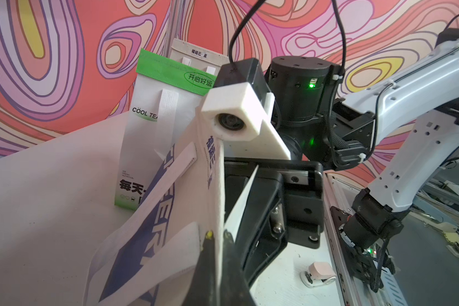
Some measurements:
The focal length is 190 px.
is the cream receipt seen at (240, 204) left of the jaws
No
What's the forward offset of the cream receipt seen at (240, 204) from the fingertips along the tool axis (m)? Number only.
0.033
